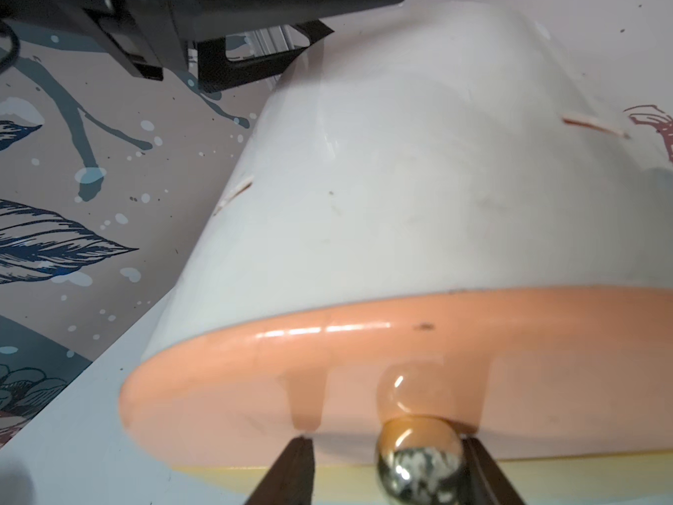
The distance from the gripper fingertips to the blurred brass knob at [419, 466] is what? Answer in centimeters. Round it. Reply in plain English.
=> Right now, the blurred brass knob at [419, 466] is 2 centimetres from the gripper tips.
